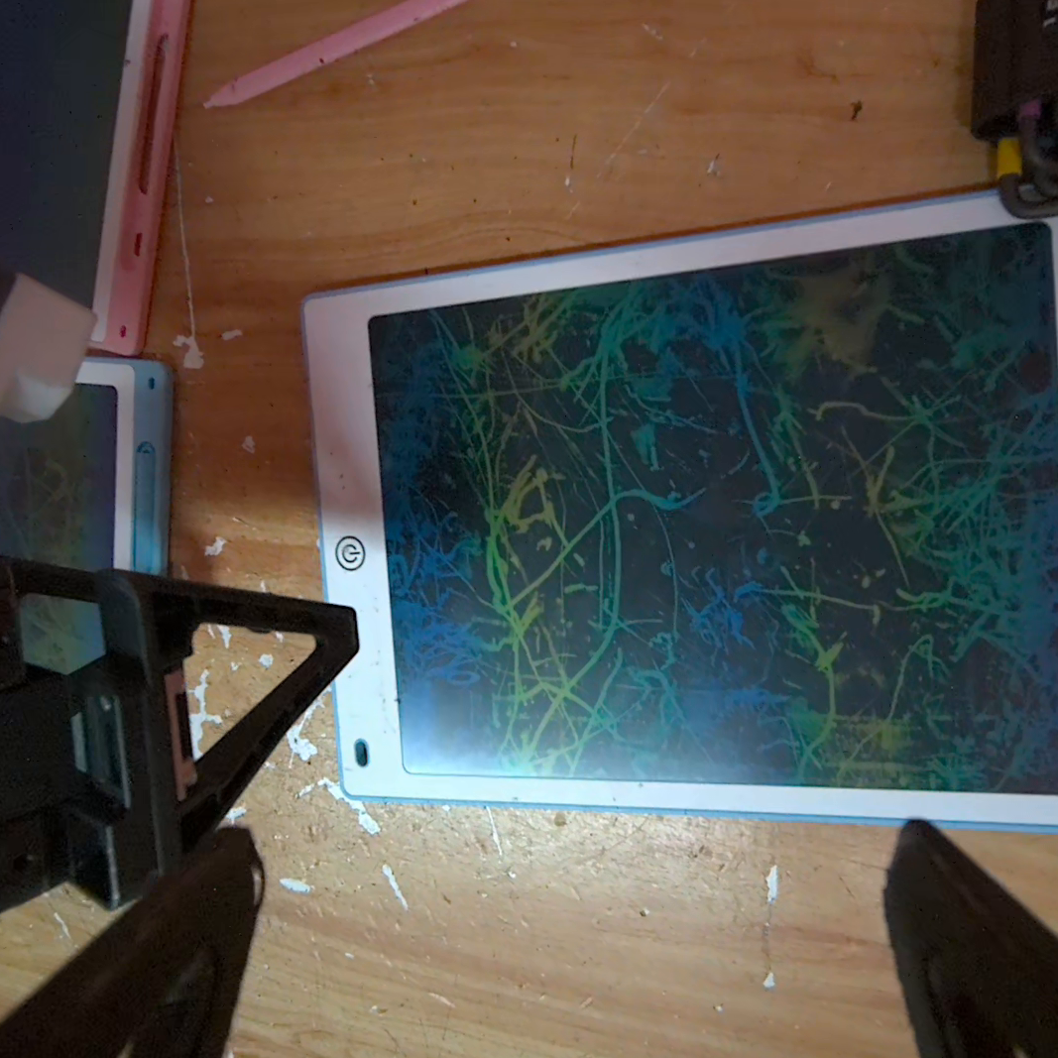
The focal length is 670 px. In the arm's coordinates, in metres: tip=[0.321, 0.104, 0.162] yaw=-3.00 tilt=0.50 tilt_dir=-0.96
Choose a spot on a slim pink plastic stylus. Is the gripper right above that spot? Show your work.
Slim pink plastic stylus: at (342, 41)
Spot straight below the gripper: (678, 631)
Gap right in the picture ≈ -0.131 m
Gap up in the picture ≈ 0.207 m
Picture right, in the arm's axes = (cos(yaw), sin(yaw)) = (cos(-3.00), sin(-3.00)) = (-0.990, -0.141)
Picture up, in the arm's axes = (-sin(yaw), cos(yaw)) = (0.141, -0.990)
Move = gap right × picture right + gap up × picture up = -0.131 × (-0.990, -0.141) + 0.207 × (0.141, -0.990) = (0.159, -0.186) m
New position = tip + move = (0.321, 0.104) + (0.159, -0.186) = (0.480, -0.082) m
Length of the move = √(0.159² + (-0.186)²) = 0.245 m
Lined up (within 0.02 m)? 0.245 ≥ 0.02, so no
